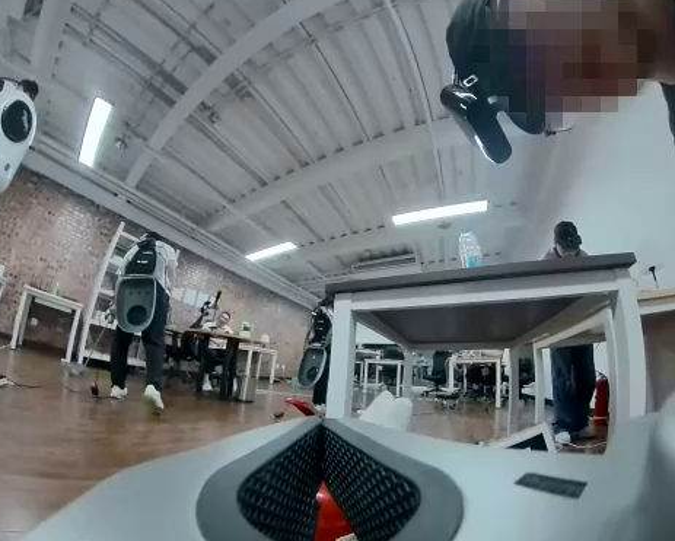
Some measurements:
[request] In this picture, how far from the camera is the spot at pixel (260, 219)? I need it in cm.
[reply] I'd say 403.6 cm.
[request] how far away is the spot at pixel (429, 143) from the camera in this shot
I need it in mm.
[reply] Somewhere near 2181 mm.
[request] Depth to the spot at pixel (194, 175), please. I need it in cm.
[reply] The spot at pixel (194, 175) sits about 295.6 cm away.
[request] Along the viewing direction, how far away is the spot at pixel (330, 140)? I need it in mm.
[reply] About 2541 mm from the camera.
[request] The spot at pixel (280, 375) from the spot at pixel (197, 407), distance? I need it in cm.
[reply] They're about 381.4 cm apart.
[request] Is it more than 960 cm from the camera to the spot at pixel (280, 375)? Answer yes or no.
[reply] no
